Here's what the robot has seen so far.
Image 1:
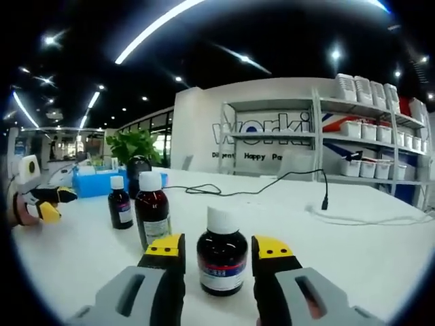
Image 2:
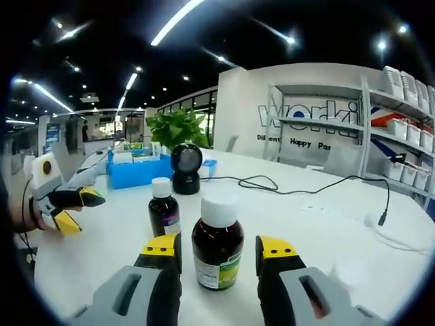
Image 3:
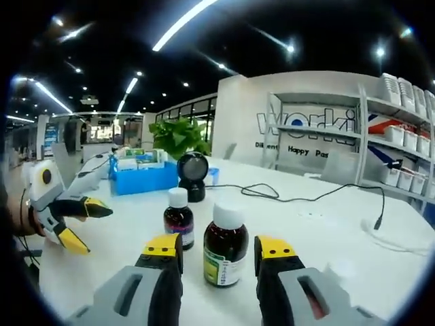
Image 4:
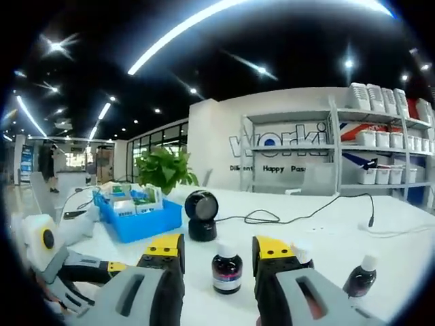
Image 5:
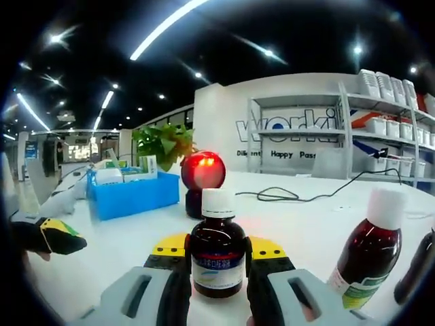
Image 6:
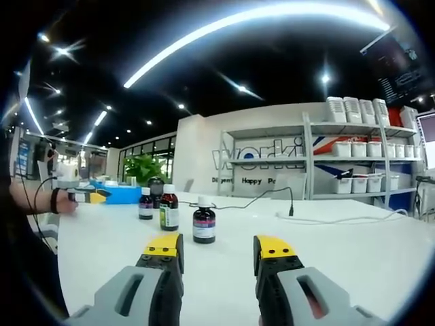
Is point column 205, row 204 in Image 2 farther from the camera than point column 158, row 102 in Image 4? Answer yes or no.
No

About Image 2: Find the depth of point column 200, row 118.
84 cm

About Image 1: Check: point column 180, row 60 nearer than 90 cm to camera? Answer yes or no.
No

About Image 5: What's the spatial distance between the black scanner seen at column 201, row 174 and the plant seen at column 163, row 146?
35 cm

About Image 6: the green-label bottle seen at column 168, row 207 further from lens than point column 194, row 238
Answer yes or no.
Yes

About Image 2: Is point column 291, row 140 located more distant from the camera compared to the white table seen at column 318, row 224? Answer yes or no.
Yes

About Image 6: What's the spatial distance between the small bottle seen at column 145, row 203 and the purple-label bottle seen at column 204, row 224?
23 cm

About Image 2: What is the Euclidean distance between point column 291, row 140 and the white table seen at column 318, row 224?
246 cm

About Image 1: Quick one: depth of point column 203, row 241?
11 cm

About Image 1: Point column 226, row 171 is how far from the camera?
275 cm

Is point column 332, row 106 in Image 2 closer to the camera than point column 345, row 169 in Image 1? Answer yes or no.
No

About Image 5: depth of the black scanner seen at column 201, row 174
27 cm

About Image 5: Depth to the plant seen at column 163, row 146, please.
55 cm

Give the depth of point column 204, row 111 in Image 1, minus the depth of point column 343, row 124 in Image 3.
146 cm

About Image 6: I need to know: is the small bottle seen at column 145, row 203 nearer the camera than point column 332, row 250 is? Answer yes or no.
No

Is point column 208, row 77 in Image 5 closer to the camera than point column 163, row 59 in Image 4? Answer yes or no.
No

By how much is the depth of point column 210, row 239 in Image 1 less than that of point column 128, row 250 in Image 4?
15 cm

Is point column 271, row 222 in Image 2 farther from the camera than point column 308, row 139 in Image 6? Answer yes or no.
No

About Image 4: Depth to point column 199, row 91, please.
311 cm

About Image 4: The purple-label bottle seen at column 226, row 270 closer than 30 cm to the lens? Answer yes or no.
Yes

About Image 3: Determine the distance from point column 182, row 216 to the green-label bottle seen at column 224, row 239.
9 cm

